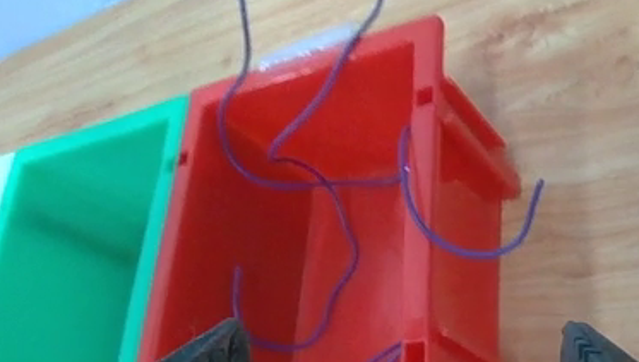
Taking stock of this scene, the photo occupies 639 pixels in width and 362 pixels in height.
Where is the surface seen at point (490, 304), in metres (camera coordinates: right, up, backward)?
(0.066, -0.047, -0.275)

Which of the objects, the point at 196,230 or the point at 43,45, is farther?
the point at 43,45

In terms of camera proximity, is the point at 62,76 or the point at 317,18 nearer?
the point at 317,18

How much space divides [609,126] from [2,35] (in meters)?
0.508

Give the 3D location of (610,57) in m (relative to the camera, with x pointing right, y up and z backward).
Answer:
(0.124, 0.053, -0.303)

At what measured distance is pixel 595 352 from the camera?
0.115 m

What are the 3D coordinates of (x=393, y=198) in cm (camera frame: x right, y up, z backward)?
(3.4, -0.8, -33.7)

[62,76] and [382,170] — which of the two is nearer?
[382,170]

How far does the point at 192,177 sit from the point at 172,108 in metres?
0.043

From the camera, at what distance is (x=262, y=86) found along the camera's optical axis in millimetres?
302

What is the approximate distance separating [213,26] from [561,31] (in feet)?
0.795

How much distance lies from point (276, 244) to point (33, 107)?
1.065 ft

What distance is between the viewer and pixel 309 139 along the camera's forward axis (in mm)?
330

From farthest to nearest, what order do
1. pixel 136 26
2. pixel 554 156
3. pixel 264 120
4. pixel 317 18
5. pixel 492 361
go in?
pixel 136 26 → pixel 317 18 → pixel 264 120 → pixel 554 156 → pixel 492 361

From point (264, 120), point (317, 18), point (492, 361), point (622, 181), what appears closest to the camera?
point (492, 361)

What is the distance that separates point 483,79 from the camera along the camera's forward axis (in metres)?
0.340

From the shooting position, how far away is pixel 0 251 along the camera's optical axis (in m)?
0.386

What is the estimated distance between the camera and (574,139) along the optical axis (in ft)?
0.974

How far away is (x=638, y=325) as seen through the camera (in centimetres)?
24.8

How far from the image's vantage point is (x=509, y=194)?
297mm

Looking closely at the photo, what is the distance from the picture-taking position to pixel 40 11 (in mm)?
603

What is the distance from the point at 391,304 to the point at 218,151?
3.81 inches

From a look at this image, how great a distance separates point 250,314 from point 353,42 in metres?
0.123
